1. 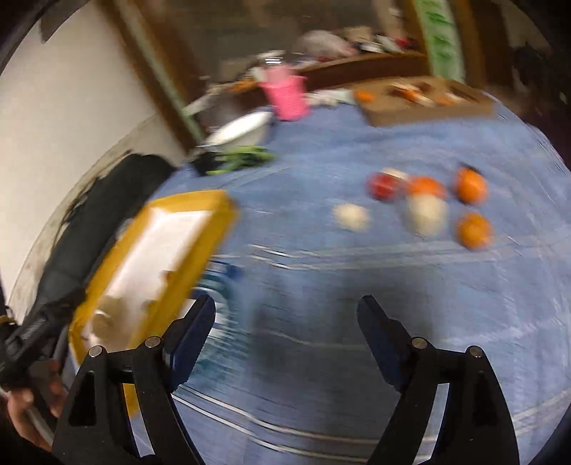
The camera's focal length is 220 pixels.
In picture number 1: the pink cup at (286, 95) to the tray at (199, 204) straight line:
333 millimeters
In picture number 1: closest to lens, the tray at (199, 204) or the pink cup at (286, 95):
the tray
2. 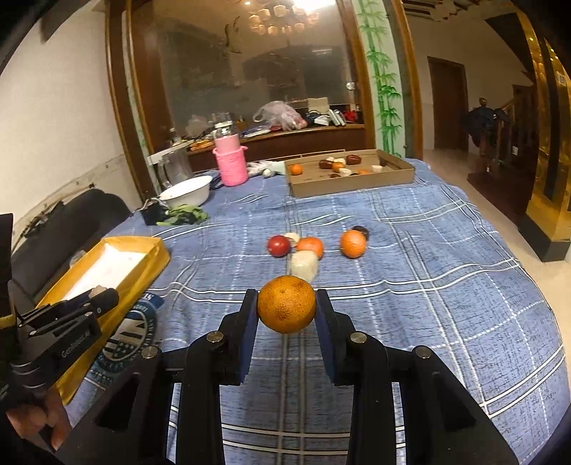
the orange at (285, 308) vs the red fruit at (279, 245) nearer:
the orange
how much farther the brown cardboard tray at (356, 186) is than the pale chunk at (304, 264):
205 millimeters
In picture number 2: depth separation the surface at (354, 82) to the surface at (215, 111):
263 millimeters
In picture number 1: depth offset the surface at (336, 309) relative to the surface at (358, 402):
54 millimeters
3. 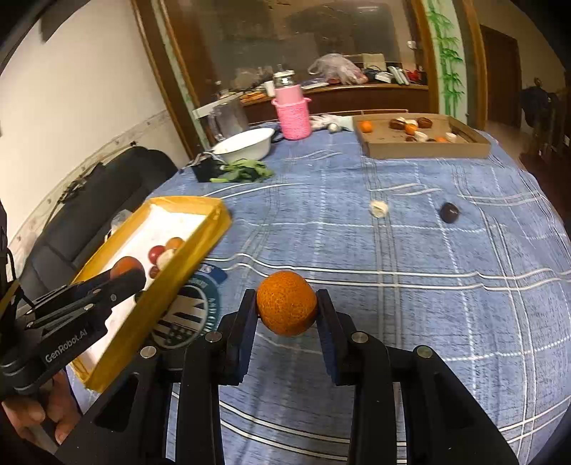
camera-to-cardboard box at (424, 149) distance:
323 millimeters
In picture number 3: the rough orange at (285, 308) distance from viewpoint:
99 millimeters
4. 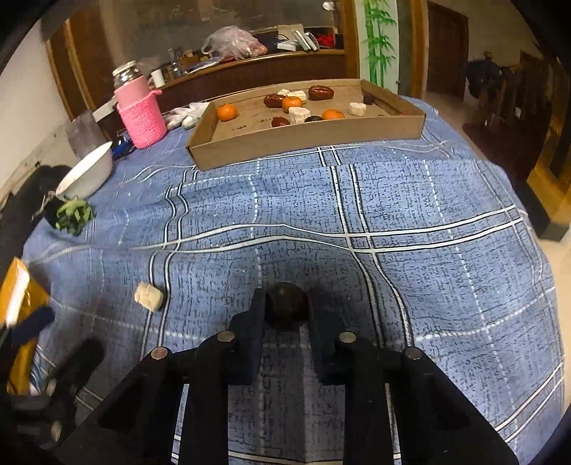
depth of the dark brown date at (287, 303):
111 millimeters
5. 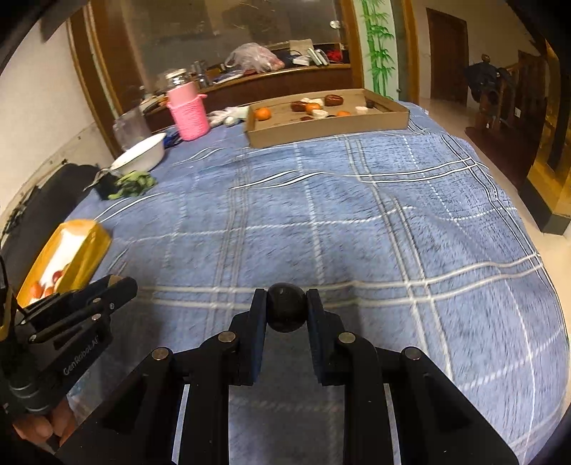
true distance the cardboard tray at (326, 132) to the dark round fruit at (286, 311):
314 millimeters
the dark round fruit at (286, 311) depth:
106 millimeters
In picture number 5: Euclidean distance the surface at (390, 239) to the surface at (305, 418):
153 millimeters
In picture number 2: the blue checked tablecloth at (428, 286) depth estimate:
204 millimeters
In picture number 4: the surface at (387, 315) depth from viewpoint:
102 millimeters
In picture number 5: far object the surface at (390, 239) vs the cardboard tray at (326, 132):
the cardboard tray at (326, 132)
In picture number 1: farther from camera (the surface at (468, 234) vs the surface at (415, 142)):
the surface at (415, 142)
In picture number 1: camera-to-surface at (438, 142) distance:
236 millimeters
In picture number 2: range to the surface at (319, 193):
446 millimeters
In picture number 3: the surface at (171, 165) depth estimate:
1238 millimeters
